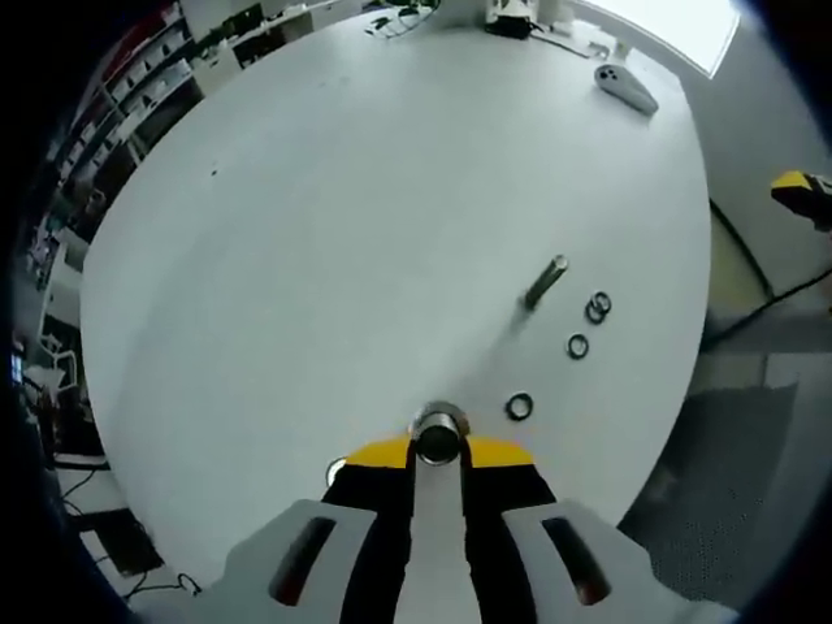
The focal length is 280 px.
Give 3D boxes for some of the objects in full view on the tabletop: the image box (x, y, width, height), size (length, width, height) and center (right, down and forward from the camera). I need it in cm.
1. metal bolt: [523, 255, 45, 57]; [1.1, 0.9, 6.1]; [7.7, -1.6, 15.6] cm

